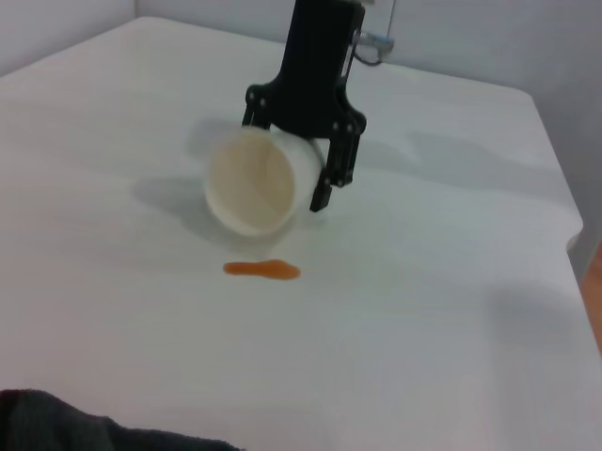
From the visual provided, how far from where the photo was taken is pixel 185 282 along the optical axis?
36.5 centimetres

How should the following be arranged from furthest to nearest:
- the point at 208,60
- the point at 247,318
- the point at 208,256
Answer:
1. the point at 208,60
2. the point at 208,256
3. the point at 247,318

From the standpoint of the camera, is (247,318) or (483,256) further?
(483,256)

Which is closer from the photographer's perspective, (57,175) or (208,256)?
(208,256)

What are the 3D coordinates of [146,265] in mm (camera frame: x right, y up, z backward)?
(-96, -24, -373)

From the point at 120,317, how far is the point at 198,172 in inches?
7.41

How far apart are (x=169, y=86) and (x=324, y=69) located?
0.31 meters

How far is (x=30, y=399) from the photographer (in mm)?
256

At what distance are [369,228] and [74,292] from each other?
0.730 ft

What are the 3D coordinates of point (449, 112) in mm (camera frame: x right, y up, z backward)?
(191, 143, -712)

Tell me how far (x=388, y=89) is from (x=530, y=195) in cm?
27.7

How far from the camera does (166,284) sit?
361 mm

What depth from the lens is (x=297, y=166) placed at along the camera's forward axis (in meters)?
0.38

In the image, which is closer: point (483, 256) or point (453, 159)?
point (483, 256)

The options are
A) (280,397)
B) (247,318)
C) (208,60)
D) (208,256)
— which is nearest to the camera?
(280,397)

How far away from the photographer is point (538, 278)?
0.43 metres

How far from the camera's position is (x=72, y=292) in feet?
1.12

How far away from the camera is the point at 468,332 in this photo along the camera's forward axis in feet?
1.20

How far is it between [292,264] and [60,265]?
149mm

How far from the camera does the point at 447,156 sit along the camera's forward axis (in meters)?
0.59

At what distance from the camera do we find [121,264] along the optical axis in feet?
1.22

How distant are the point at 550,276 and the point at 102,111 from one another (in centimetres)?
43.0

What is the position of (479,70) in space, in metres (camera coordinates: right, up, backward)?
(0.262, 0.224, -0.822)
